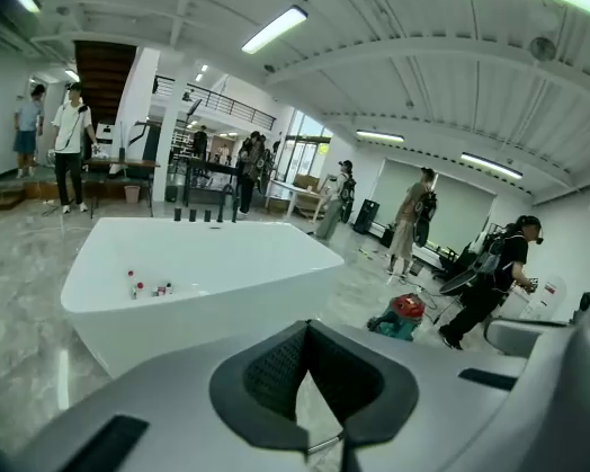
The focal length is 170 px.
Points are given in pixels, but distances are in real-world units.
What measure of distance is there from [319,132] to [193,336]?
218.71 inches

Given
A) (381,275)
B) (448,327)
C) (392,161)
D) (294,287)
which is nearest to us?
(294,287)

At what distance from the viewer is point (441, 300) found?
2.268m

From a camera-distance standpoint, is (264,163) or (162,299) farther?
(264,163)

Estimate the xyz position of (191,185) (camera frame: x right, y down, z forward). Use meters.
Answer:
(-2.086, -1.021, 3.133)

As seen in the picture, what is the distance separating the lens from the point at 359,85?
232.3 centimetres

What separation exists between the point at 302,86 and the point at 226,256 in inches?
152.08

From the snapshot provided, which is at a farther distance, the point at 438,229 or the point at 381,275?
the point at 438,229

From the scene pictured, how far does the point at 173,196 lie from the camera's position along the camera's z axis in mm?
3028

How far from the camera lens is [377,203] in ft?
15.640

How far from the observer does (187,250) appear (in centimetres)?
84.8

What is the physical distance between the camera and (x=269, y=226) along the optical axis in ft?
4.968

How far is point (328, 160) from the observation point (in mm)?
4904

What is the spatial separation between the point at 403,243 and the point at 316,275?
2172mm

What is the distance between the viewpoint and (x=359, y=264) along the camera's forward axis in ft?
9.126

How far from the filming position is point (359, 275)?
2.411m

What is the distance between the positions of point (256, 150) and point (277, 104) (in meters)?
2.077

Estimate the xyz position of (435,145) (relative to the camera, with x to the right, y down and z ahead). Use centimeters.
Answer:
(341.3, -226.7, 313.9)

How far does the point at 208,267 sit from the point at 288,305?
52.0 centimetres

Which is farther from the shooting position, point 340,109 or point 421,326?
point 340,109

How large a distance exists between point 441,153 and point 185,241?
218.39 inches

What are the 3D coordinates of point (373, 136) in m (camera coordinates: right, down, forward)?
(1.969, -2.570, 3.758)

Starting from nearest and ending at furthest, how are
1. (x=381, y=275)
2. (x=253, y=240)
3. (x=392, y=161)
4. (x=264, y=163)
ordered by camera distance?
(x=253, y=240) → (x=381, y=275) → (x=264, y=163) → (x=392, y=161)
